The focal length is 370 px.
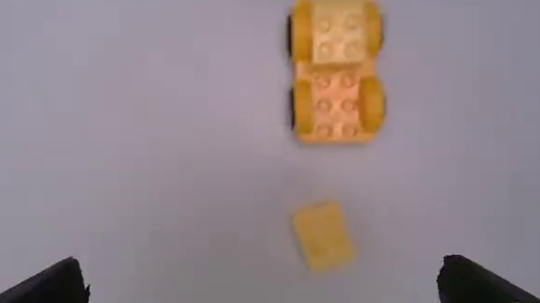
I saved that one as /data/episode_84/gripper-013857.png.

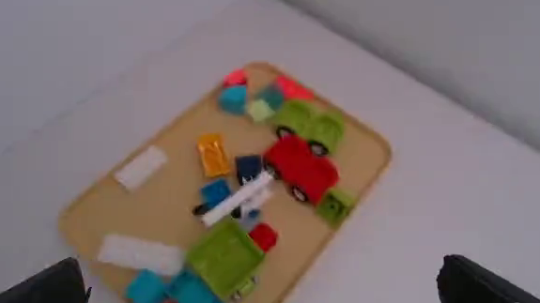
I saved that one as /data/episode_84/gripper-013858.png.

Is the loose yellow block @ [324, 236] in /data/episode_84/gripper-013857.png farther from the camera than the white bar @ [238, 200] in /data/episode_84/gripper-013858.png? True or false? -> false
